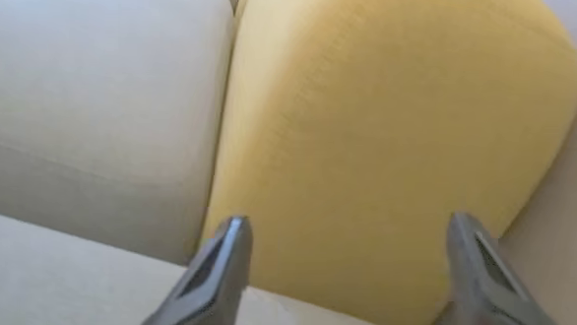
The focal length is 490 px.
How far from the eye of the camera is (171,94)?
710mm

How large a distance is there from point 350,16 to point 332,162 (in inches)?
5.29

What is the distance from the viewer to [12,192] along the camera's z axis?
501mm

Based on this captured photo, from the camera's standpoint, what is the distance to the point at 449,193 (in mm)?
482

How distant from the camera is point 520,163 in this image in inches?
18.56

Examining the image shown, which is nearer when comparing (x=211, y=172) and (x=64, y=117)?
(x=64, y=117)

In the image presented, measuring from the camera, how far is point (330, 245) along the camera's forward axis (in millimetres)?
510

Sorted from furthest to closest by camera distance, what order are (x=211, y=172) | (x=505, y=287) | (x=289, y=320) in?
1. (x=211, y=172)
2. (x=289, y=320)
3. (x=505, y=287)

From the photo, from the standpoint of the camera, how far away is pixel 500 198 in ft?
1.605

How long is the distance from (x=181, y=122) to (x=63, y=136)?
0.542ft

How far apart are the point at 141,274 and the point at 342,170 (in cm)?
20.3

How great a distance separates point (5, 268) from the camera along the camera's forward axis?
0.325m

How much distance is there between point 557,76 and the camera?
444 mm

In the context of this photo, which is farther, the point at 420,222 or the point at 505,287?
the point at 420,222

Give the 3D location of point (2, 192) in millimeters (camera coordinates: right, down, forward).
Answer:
(-276, 30, 498)

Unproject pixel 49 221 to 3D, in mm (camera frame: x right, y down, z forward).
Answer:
(-238, 60, 510)

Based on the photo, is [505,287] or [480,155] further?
[480,155]

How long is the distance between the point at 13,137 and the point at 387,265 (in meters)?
0.405

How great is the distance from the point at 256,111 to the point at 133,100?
20.7 centimetres

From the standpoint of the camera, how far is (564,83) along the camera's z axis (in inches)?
17.63

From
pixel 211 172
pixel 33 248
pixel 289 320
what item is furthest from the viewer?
pixel 211 172

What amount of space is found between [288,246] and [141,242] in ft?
0.534

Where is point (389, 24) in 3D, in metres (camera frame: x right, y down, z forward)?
(0.087, -0.119, 0.418)
